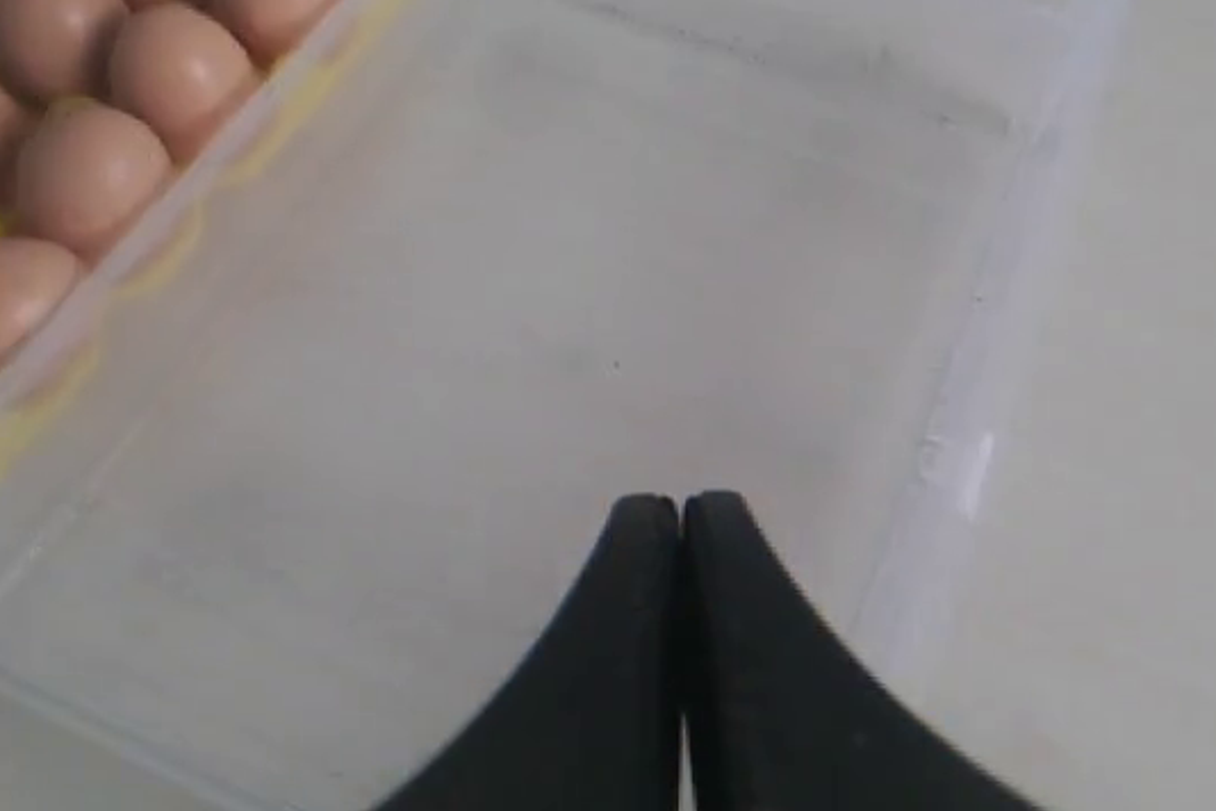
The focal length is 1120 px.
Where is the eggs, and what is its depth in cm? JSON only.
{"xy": [169, 71], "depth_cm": 33.7}
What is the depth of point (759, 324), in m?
0.387
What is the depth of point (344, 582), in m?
0.327
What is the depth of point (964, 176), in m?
0.432
